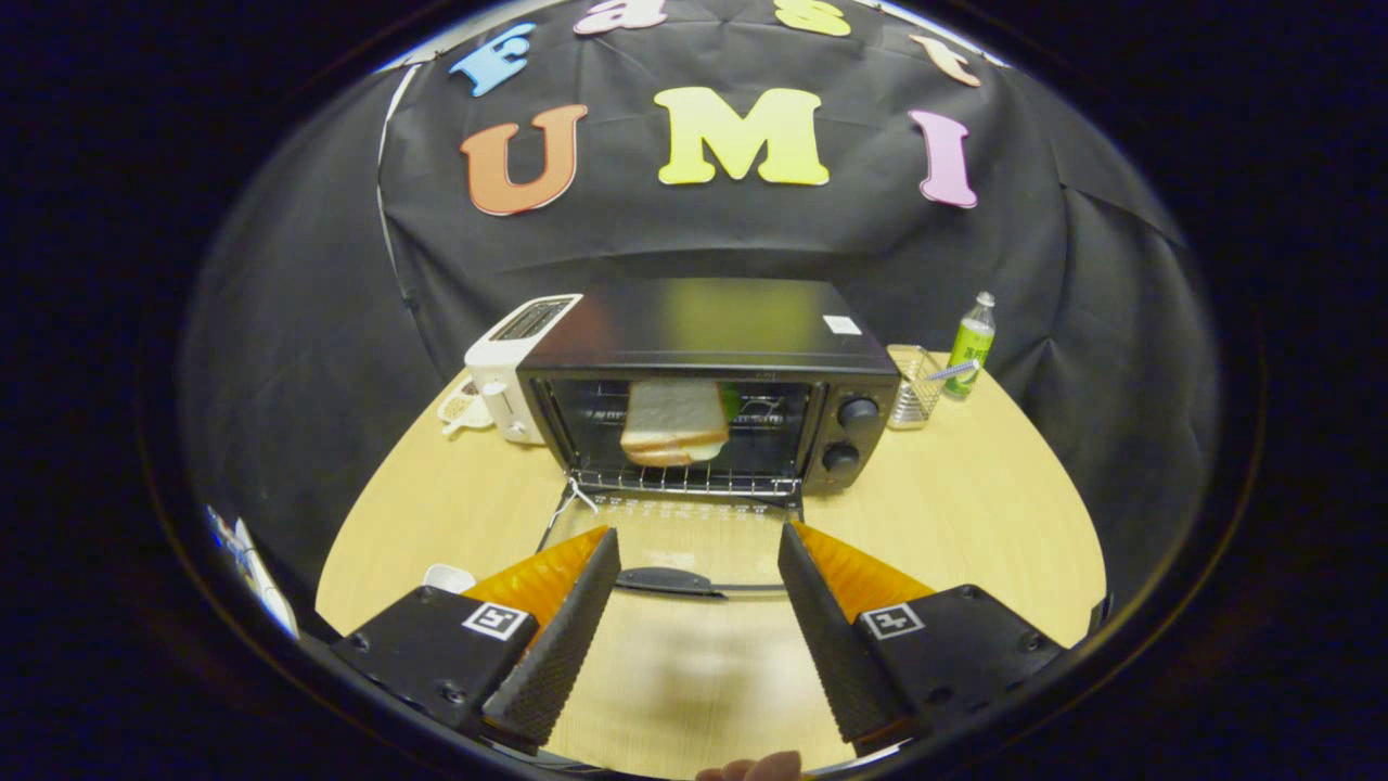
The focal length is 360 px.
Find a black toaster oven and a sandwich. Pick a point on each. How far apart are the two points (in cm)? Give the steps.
Black toaster oven: at (663, 345), depth ≈ 27.1 cm
Sandwich: at (677, 410), depth ≈ 32.2 cm
Offset across the image ≈ 5.9 cm
Depth offset = 32.2 - 27.1 = 5.1 cm
Total distance = √(offset across the image² + depth offset²) = √(5.9² + 5.1²) = 7.8 cm
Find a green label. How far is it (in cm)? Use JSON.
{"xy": [971, 343], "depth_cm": 41.3}
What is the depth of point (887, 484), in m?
0.346
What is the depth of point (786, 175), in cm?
53.5
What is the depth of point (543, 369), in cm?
26.2
